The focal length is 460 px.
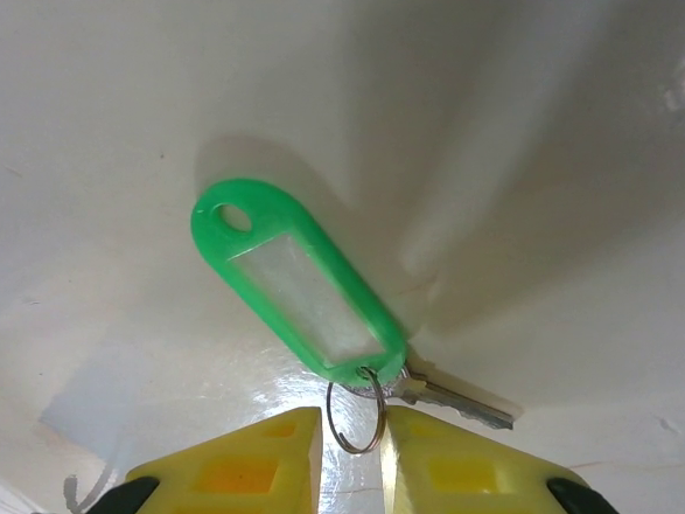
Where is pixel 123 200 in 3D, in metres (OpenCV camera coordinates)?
(-0.038, -0.010, 0.080)

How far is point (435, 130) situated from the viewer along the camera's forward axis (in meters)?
0.06

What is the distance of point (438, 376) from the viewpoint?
3.53 inches

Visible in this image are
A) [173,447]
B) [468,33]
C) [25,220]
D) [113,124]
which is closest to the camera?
[468,33]

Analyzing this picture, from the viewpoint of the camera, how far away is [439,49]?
50 millimetres

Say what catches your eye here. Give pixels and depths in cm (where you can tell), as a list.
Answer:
- small split ring (381, 408)
- green-tagged key (460, 400): 9.1 cm

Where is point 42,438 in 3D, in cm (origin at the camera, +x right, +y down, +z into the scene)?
(-12.7, 7.7, 19.1)

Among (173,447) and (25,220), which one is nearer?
(25,220)

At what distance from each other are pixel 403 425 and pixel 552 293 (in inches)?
1.34

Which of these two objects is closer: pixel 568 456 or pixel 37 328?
pixel 568 456

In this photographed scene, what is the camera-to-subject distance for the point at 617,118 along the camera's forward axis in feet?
0.16

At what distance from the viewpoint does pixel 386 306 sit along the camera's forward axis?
0.262 ft

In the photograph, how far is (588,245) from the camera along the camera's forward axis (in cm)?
6.1

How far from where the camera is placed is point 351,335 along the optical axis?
8.8 cm

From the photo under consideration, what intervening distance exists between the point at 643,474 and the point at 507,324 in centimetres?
5.3

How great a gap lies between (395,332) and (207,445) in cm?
3.7

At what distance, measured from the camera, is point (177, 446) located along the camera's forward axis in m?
0.15

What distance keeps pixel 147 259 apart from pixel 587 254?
7.7cm
